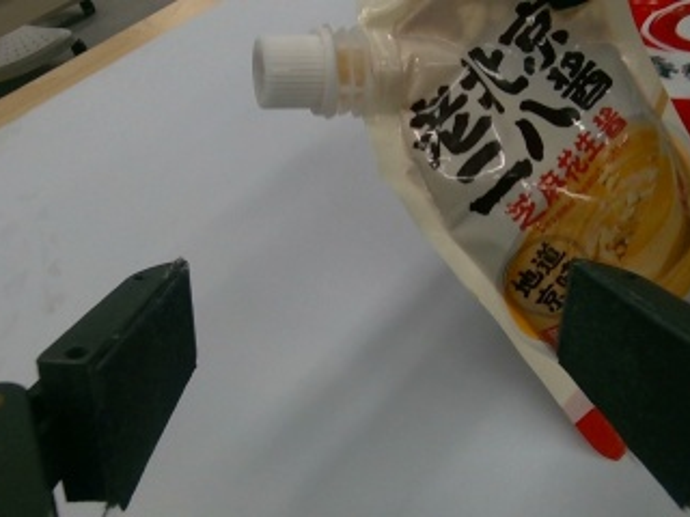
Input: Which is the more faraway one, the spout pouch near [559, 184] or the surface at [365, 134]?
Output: The surface at [365, 134]
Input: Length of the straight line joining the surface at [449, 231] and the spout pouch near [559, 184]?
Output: Approx. 32 mm
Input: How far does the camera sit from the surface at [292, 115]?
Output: Approx. 281 mm
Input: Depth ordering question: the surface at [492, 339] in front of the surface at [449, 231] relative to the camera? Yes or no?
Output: No
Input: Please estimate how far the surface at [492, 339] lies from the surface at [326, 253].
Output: Approx. 82 mm
